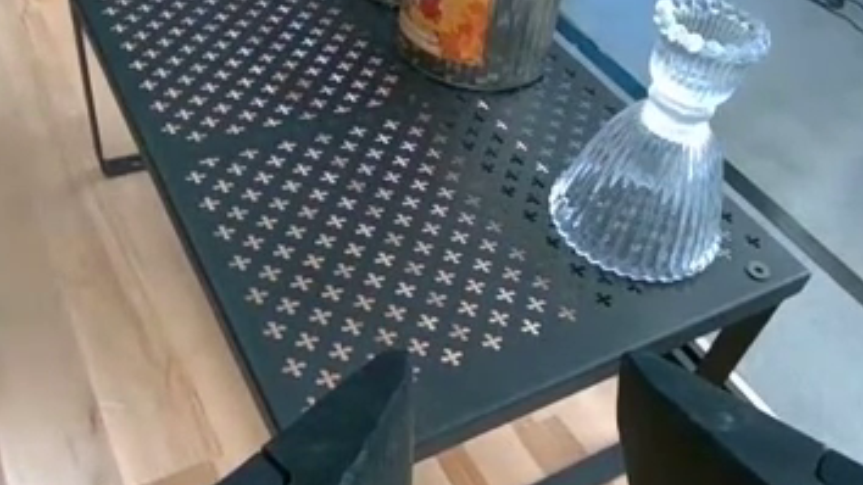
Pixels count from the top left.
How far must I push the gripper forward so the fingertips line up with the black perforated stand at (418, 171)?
21.3 centimeters along the approach axis.

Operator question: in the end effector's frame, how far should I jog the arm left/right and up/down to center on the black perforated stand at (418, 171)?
The gripper should go 2.5 centimeters to the left and 2.9 centimeters down.

